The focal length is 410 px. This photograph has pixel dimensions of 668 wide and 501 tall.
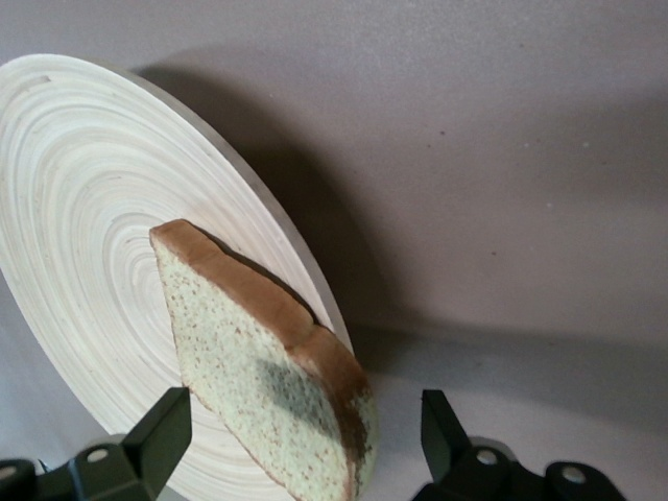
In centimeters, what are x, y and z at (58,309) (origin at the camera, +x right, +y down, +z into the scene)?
(-21.4, 4.4, 30.9)

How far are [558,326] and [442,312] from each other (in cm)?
4.5

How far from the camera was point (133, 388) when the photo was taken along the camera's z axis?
0.314m

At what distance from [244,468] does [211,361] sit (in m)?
0.105

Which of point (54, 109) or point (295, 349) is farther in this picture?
point (54, 109)

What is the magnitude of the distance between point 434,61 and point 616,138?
0.205ft

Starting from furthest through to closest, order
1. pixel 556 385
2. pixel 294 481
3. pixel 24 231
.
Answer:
1. pixel 24 231
2. pixel 294 481
3. pixel 556 385

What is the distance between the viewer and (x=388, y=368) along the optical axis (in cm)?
20.4

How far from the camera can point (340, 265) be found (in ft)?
0.636

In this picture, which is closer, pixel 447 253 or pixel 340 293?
pixel 447 253

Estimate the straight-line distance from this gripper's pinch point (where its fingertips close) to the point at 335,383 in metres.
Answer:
0.028

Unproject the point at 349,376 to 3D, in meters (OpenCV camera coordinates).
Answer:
(0.004, 0.045, 0.145)

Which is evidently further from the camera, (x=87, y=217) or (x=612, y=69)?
(x=87, y=217)

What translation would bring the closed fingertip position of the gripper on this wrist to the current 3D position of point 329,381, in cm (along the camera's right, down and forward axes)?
(0.8, -1.4, -2.2)

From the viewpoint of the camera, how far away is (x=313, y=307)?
0.516ft

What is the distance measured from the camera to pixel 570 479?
0.308ft

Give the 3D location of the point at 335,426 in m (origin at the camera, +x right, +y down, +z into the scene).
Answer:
(0.000, 0.062, 0.143)

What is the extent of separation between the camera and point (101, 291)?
0.954 ft

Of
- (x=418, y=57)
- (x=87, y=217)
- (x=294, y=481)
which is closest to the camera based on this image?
(x=418, y=57)

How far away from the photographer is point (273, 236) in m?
0.154

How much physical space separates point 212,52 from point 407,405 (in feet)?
0.642

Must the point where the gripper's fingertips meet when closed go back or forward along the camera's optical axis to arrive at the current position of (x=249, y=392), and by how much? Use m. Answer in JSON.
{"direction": "forward", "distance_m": 0.021}

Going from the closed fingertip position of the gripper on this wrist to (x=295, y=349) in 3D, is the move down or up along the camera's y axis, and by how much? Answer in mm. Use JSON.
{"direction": "up", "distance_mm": 24}

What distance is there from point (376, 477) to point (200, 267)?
0.167 metres

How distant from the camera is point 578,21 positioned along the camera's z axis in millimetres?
116

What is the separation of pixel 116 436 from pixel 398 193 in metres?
0.308

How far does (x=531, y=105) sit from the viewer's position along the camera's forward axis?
13.0 centimetres
